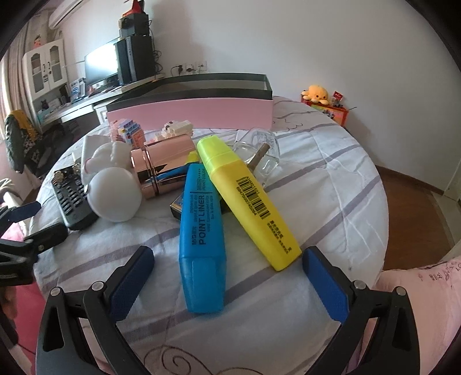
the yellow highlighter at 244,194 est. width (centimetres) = 2.4
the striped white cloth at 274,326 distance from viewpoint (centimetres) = 7.2
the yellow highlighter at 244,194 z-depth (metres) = 0.106
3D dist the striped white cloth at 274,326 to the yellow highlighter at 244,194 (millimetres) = 78
